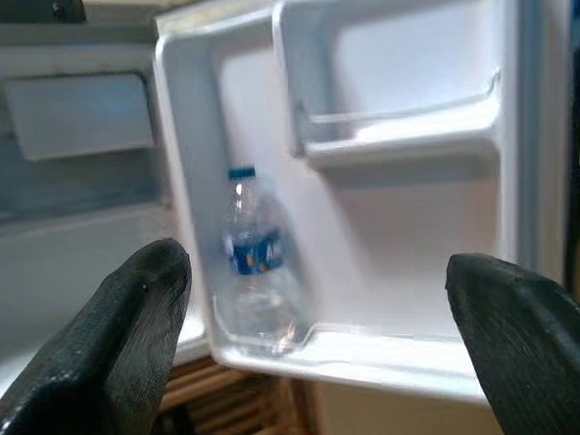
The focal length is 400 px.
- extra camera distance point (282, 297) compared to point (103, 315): 355 millimetres
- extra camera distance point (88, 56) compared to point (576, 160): 198 millimetres
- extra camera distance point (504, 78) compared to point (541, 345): 231 millimetres
